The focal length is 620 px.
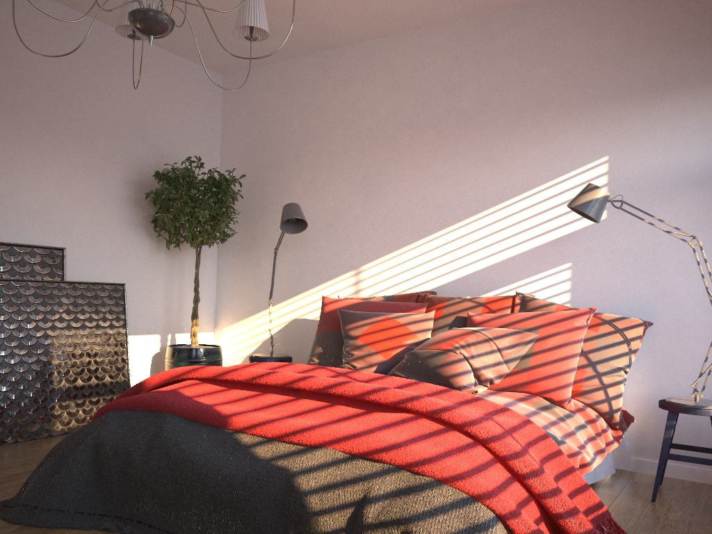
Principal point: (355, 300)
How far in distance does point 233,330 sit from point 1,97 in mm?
2443

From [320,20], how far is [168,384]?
283 centimetres

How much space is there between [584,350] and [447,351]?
31.6 inches

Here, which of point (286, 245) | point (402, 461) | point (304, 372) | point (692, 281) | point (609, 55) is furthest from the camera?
point (286, 245)

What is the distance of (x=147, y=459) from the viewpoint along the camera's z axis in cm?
240

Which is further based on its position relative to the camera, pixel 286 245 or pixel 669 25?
pixel 286 245

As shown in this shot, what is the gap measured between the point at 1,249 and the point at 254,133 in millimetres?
2258

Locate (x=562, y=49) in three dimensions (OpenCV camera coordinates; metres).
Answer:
(1.30, -1.58, 3.87)

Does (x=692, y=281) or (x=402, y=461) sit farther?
(x=692, y=281)

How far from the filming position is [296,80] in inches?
198

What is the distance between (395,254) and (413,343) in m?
1.05

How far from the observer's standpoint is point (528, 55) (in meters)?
3.99

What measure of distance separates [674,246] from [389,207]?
1.91 meters

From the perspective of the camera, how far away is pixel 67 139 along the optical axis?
429 cm

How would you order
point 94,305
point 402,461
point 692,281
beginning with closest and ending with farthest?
point 402,461, point 692,281, point 94,305

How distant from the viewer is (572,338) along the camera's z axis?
320 cm

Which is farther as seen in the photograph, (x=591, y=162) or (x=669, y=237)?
(x=591, y=162)

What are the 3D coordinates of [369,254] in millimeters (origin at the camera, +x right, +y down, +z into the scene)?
(102, -346, 4631)

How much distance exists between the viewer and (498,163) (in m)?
4.09

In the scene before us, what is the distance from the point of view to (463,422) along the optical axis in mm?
2053

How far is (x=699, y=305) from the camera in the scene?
3.44 meters

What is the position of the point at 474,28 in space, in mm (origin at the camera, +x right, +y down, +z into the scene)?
(807, -1857, 4193)

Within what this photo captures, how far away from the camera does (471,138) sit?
4195 millimetres
